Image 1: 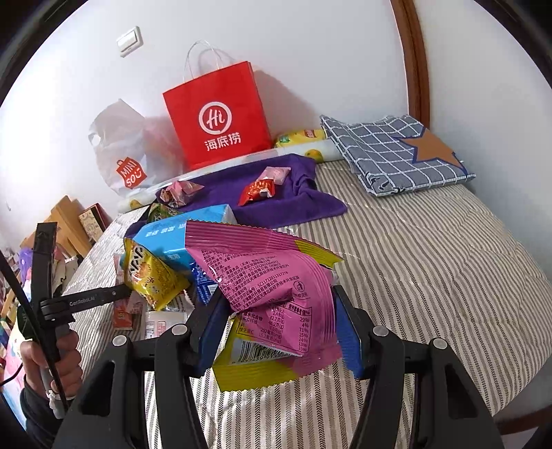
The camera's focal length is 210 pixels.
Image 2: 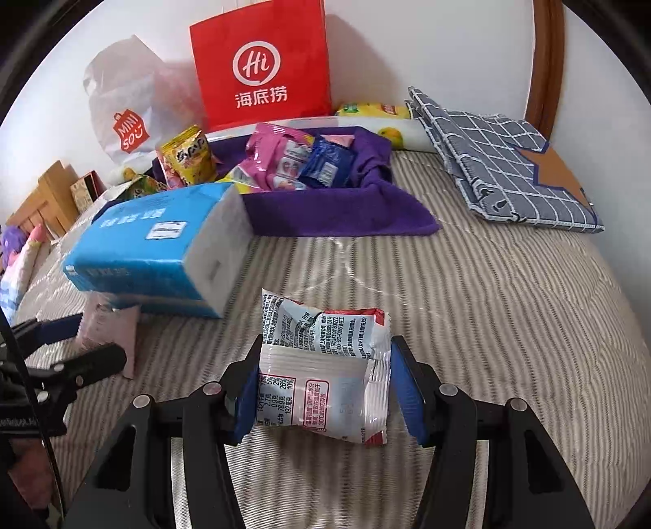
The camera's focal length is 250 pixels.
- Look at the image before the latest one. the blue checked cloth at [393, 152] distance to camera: 0.371 m
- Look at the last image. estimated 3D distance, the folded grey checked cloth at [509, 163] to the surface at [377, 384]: 0.339 m
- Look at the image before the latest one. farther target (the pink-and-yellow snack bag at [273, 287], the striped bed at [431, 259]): The striped bed
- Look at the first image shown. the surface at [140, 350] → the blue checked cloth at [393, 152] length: 0.475 m
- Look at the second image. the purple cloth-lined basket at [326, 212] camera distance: 0.185 m
